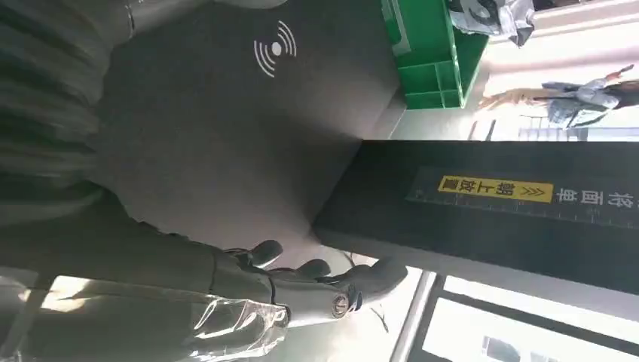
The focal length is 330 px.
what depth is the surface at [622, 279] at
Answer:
The distance between the lens and the surface at [622, 279] is 20.7cm.
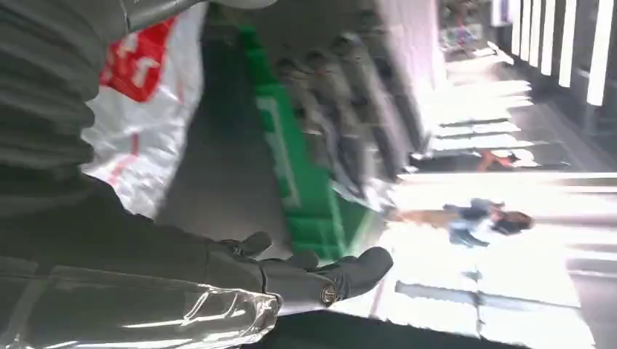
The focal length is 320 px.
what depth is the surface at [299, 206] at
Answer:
The distance between the lens and the surface at [299, 206] is 50.5cm.
